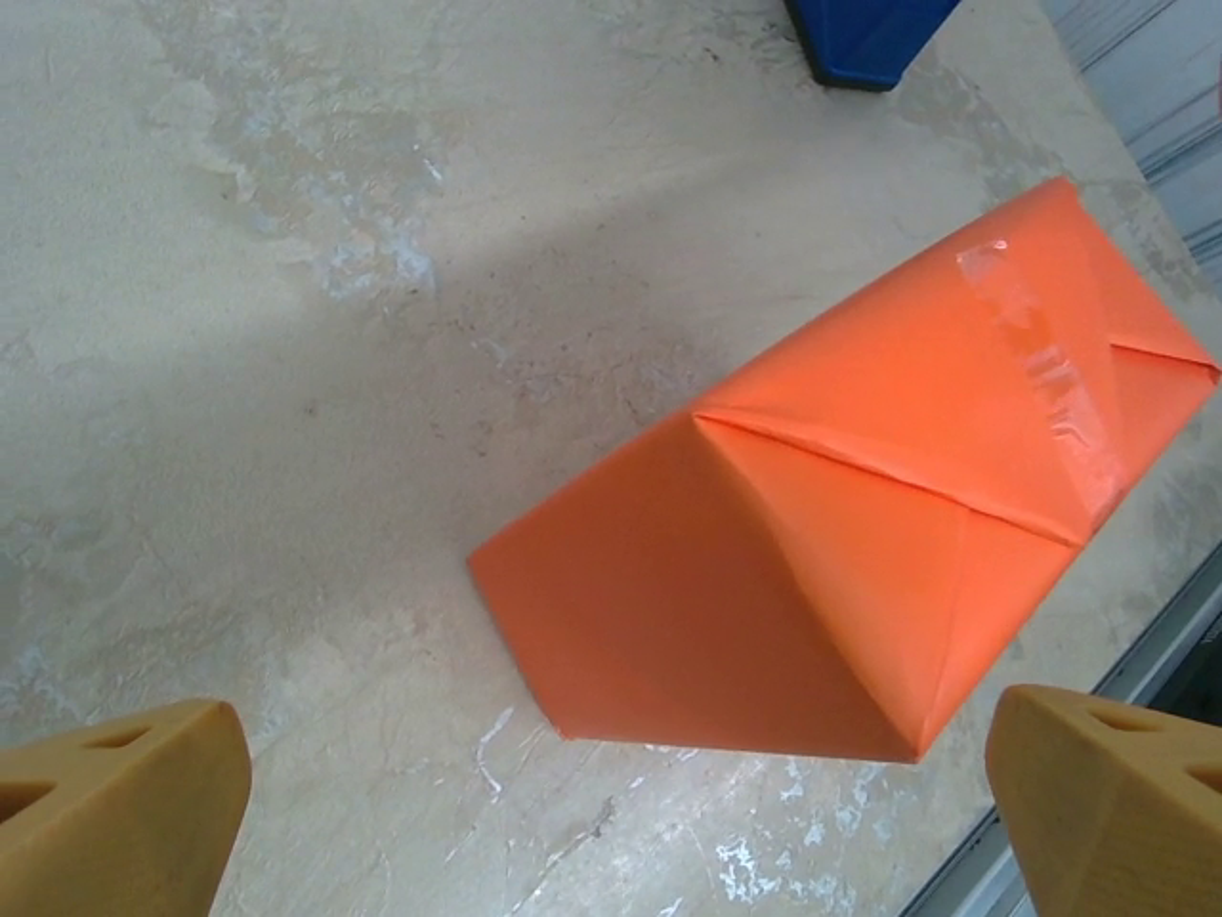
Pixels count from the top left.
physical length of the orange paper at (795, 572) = 8.2 in.
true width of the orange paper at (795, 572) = 2.7 in.
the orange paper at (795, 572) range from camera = 4.9 in.
